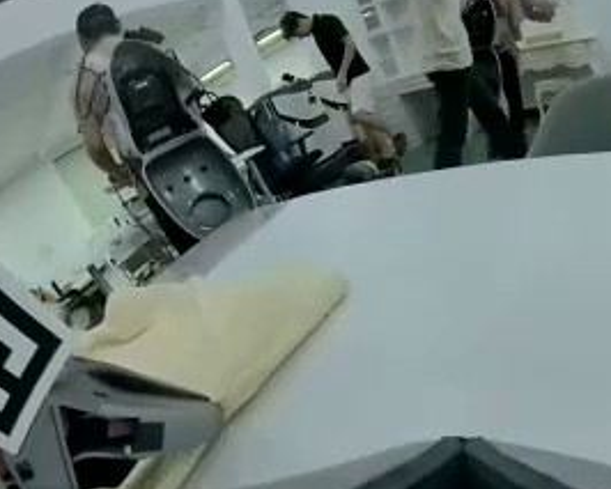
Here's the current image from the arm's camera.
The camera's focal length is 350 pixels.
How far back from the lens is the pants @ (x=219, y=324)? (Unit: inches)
Around 15.9 inches.
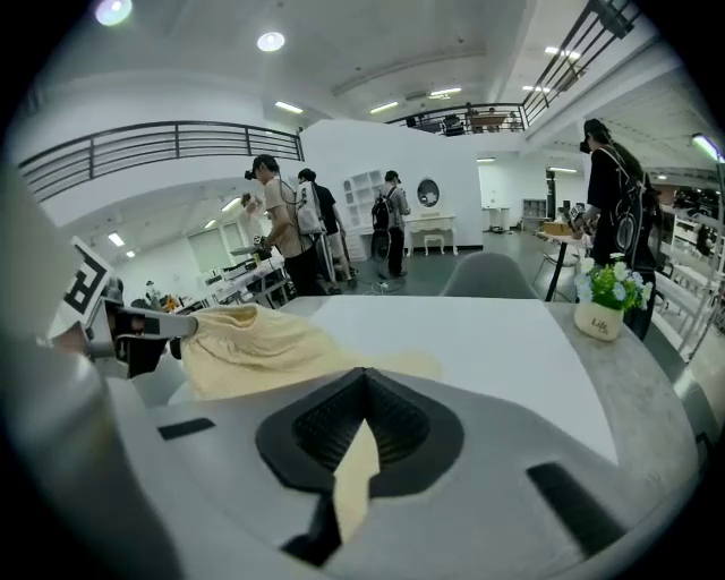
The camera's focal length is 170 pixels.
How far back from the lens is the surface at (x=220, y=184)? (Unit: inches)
Around 98.8 inches.
